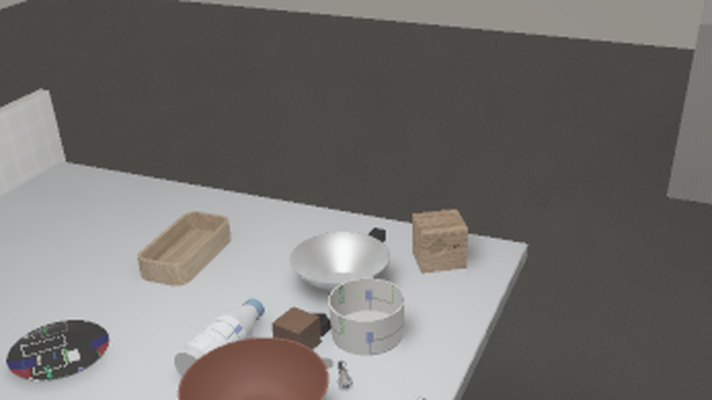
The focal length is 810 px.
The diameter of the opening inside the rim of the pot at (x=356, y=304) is 4.0 inches.
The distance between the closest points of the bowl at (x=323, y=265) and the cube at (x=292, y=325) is 2.4 inches.
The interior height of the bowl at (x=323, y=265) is 1.8 inches.
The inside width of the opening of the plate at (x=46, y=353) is 5.1 inches.
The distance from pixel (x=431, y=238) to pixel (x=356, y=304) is 6.5 inches.
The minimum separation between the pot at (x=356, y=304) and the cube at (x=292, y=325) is 0.6 inches.
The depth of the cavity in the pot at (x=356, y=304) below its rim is 2.1 inches.
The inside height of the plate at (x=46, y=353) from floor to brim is 0.3 inches.
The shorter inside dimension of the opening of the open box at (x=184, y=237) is 2.8 inches.
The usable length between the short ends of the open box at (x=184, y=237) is 6.0 inches.
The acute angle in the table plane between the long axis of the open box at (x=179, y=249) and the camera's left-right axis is 69 degrees.
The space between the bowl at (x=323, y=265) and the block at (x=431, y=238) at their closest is 2.1 inches.
